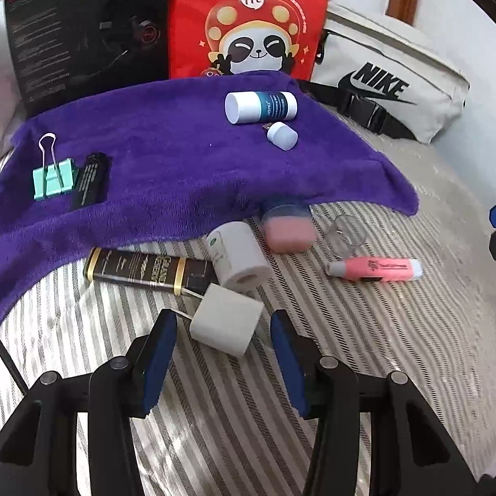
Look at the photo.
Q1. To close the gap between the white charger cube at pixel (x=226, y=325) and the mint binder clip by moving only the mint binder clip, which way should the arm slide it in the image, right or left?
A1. right

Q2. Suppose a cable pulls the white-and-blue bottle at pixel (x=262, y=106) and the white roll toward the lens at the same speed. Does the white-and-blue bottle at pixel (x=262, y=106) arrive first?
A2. no

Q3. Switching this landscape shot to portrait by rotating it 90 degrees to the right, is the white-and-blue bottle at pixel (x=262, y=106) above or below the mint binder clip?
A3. below

